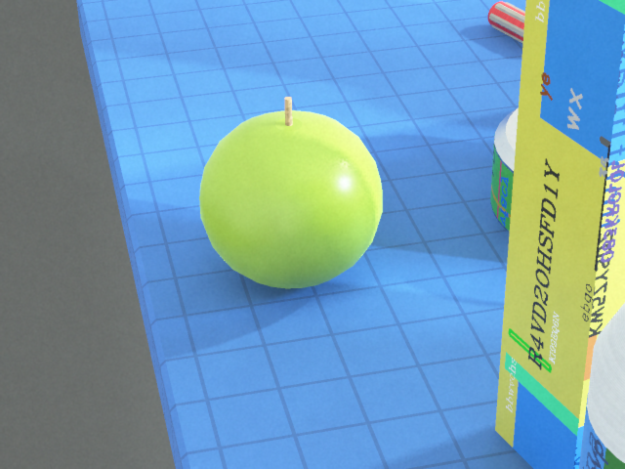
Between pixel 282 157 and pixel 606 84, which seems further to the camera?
pixel 282 157

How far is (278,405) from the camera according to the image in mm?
443

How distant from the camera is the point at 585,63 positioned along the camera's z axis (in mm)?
336

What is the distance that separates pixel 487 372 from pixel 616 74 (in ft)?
0.508

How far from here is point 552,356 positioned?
0.387 m

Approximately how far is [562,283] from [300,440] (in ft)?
0.344

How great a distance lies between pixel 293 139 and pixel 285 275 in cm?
4.7

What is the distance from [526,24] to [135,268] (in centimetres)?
22.8

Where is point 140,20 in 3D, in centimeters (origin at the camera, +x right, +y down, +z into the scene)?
(-8.8, -10.9, 69.9)

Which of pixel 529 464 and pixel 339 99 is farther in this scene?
pixel 339 99

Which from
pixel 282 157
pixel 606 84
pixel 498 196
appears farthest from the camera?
pixel 498 196

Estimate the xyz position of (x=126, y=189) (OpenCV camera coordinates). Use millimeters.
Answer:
(-76, -18, 559)

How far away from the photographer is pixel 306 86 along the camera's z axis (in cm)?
63.3

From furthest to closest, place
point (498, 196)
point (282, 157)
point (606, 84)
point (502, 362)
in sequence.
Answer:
point (498, 196), point (282, 157), point (502, 362), point (606, 84)

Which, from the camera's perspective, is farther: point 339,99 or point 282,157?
point 339,99

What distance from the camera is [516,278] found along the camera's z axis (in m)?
0.393

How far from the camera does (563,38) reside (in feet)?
1.118

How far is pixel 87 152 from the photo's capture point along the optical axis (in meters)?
2.288

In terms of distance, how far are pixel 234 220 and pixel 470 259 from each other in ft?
0.319

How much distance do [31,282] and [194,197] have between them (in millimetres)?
1467

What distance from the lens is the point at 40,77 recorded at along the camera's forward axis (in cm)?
252.7

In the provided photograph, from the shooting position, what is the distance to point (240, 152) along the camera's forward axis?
18.49 inches

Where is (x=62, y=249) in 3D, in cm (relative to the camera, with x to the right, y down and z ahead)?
(-37.2, 2.3, 204.4)
